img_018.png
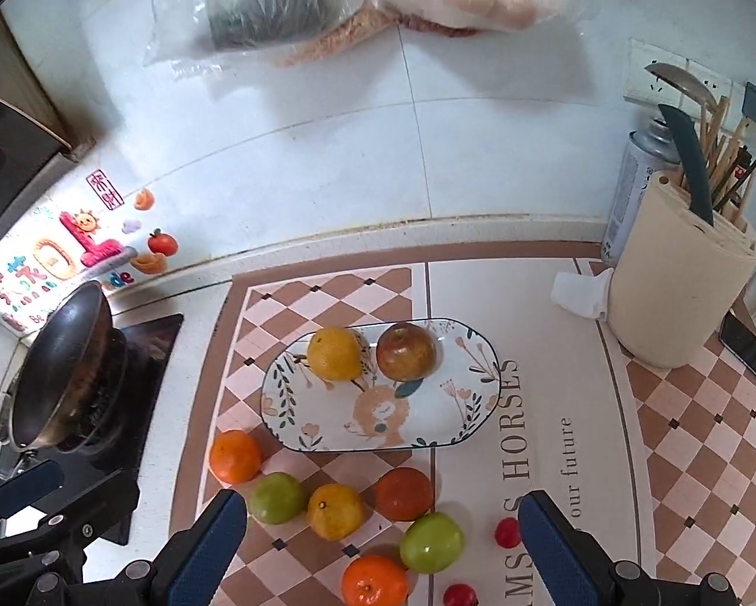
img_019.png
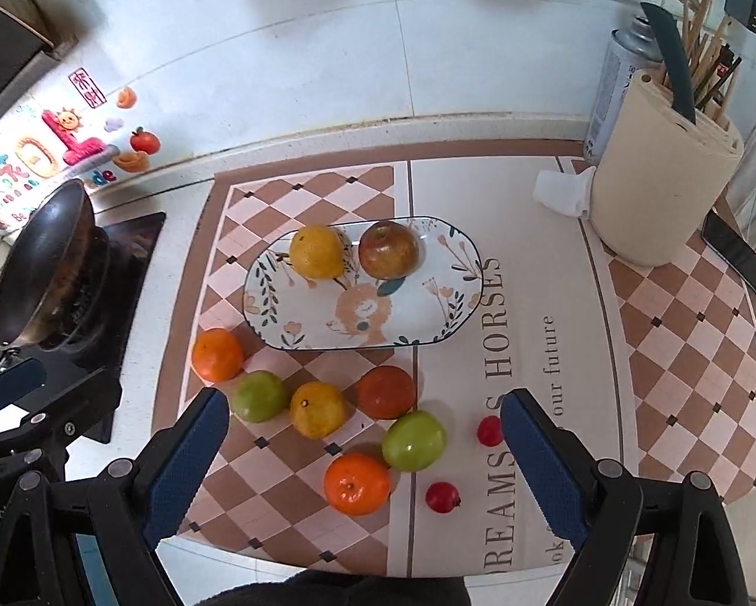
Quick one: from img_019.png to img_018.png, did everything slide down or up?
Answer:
down
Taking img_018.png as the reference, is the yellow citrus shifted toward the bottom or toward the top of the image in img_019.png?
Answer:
toward the top
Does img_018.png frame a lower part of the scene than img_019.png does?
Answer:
no
